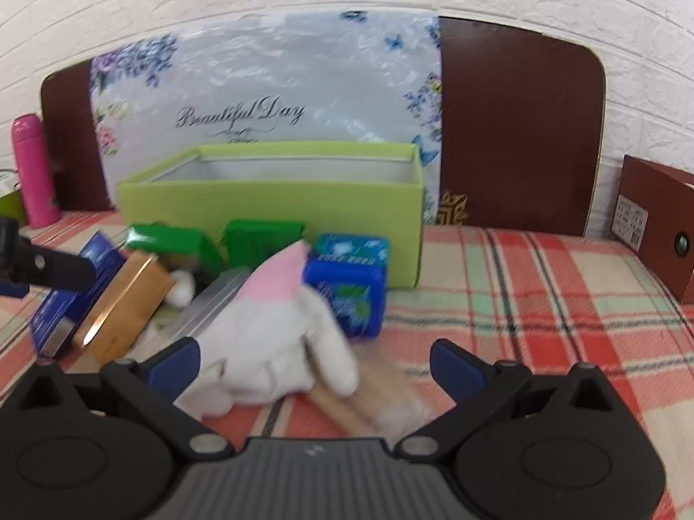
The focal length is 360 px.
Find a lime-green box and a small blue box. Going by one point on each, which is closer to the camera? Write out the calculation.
Lime-green box: pixel (332, 187), depth ≈ 25.3 cm
Small blue box: pixel (346, 267), depth ≈ 22.5 cm
Comparison: 22.5 < 25.3
Closer: small blue box
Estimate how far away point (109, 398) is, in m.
0.076
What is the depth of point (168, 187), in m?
0.286
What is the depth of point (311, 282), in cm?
22.9
